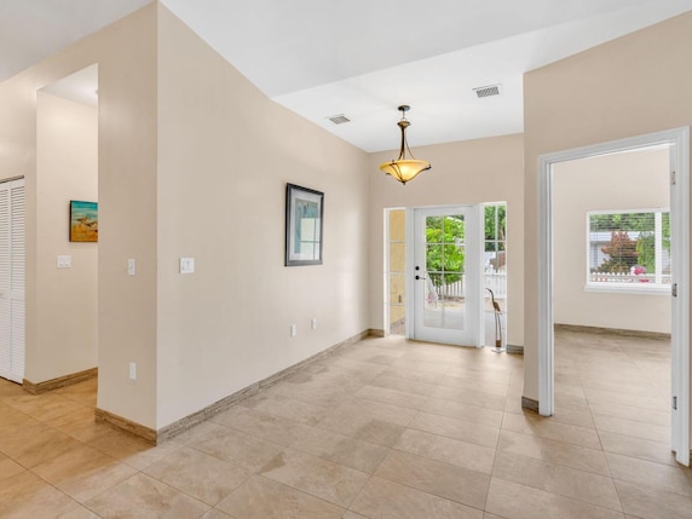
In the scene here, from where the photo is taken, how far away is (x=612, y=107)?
2.75 meters

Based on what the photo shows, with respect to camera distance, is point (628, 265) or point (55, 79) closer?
point (55, 79)

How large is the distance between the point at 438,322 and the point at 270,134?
11.5 ft

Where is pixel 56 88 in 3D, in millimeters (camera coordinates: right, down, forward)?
(-2640, -1553, 3345)

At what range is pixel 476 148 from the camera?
5.19 meters

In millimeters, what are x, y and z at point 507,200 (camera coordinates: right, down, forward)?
(2142, -788, 5043)

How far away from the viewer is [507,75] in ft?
10.8

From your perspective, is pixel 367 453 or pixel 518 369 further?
pixel 518 369

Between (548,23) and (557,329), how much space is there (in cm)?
516

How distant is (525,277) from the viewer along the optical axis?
128 inches

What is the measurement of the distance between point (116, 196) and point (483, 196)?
4.34 meters

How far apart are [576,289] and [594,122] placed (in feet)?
13.9

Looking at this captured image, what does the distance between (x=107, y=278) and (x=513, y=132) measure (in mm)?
4847

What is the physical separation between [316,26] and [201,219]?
168 cm

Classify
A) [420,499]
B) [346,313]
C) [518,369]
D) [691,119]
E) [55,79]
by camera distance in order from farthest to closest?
[346,313] → [518,369] → [55,79] → [691,119] → [420,499]

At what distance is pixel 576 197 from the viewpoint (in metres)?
6.26

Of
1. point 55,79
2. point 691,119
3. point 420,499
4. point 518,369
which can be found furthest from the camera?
point 518,369

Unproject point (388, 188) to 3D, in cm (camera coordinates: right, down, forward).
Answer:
(66, -110, 579)

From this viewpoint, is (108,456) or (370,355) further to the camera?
(370,355)

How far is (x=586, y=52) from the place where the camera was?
113 inches

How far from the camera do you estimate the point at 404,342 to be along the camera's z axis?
5.48m

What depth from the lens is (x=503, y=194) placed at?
506 centimetres

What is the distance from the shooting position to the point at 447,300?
5.46 meters
